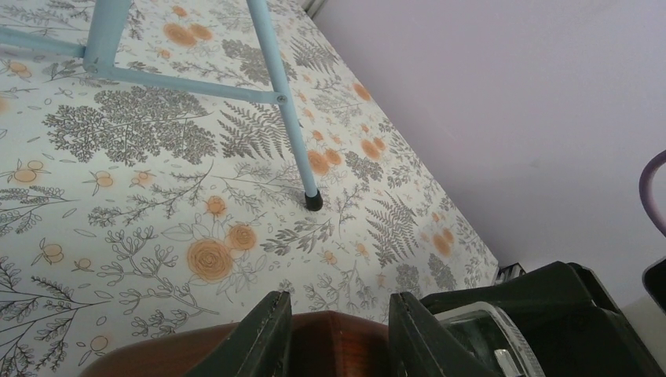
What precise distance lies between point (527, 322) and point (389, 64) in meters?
0.67

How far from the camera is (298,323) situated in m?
0.10

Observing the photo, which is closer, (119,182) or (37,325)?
(37,325)

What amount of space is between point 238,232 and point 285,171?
4.52 inches

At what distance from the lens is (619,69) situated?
1.747ft

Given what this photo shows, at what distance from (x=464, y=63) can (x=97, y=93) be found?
59.7cm

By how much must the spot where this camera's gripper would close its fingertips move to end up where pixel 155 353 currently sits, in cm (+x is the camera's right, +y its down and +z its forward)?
(-7.4, 3.3, 4.2)

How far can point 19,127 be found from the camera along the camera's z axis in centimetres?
25.3

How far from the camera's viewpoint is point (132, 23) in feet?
1.28

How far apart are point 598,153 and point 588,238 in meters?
0.16

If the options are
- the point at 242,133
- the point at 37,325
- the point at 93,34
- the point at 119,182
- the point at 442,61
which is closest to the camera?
the point at 37,325

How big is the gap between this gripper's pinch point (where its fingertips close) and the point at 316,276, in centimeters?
26.6

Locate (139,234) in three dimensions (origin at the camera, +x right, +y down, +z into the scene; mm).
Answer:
(-153, 37, 266)

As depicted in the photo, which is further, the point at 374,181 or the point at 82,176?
the point at 374,181

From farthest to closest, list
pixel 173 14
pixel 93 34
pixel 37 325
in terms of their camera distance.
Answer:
1. pixel 173 14
2. pixel 93 34
3. pixel 37 325

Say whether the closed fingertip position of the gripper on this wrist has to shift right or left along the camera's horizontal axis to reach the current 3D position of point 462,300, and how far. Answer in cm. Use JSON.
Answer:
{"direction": "right", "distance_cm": 4.9}

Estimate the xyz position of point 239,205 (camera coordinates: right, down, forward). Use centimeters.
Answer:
(-9.6, 1.8, 34.3)

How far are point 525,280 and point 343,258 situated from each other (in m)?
0.26

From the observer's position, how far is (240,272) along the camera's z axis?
0.994 ft

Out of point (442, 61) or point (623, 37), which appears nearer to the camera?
point (623, 37)

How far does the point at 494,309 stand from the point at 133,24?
45.9cm

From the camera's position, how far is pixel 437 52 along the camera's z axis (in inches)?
26.40

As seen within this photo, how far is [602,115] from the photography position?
22.00 inches

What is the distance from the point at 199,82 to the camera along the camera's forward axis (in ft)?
0.89

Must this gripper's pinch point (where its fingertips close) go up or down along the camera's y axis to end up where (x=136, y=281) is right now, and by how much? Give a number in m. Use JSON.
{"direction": "down", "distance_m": 0.034}

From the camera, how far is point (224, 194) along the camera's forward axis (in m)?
0.34

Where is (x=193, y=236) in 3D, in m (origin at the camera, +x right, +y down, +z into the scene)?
(-0.122, 0.043, 0.293)
